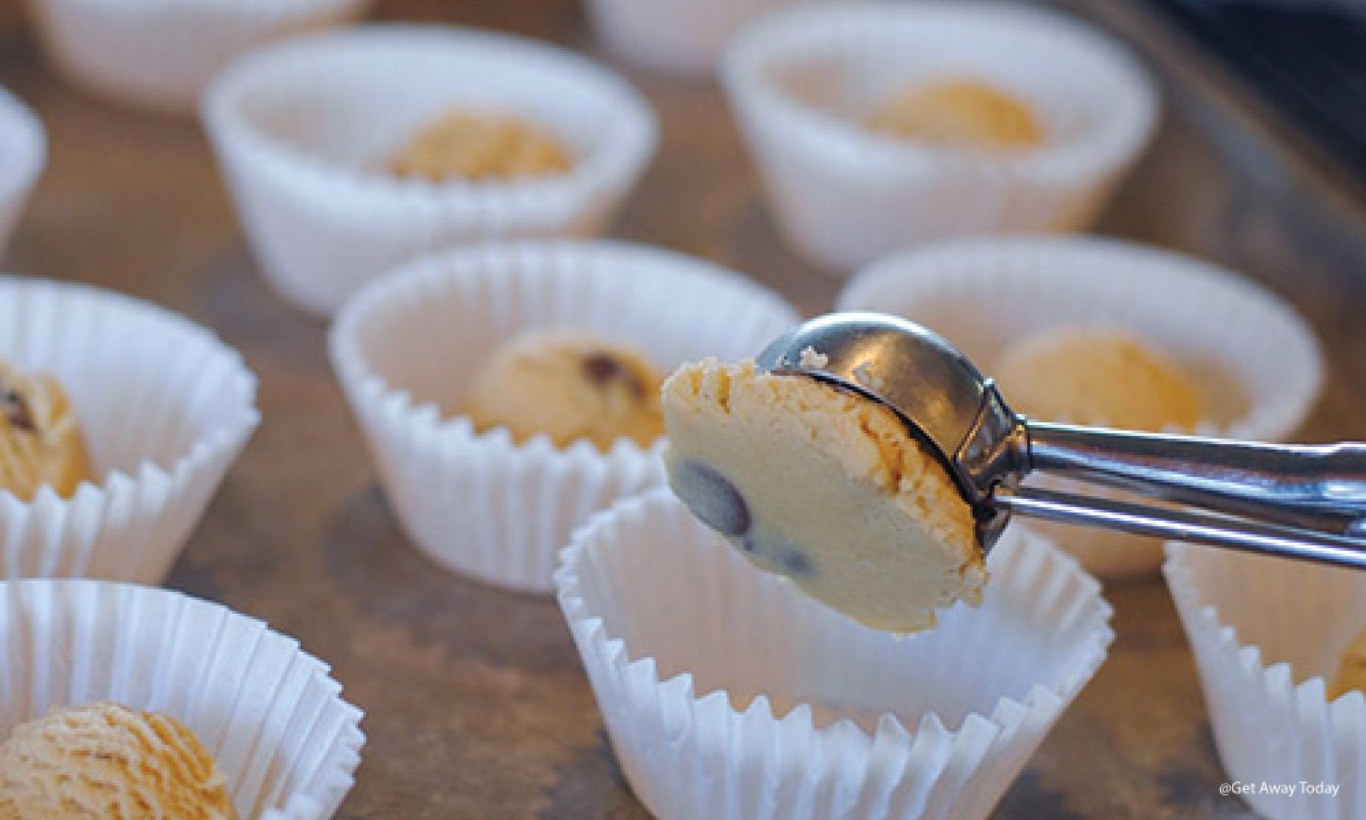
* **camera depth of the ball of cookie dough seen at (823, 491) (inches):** 10.7
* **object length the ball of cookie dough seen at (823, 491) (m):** 0.040
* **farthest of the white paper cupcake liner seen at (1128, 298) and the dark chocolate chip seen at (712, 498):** white paper cupcake liner
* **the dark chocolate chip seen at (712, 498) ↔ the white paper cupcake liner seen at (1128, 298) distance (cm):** 13.3
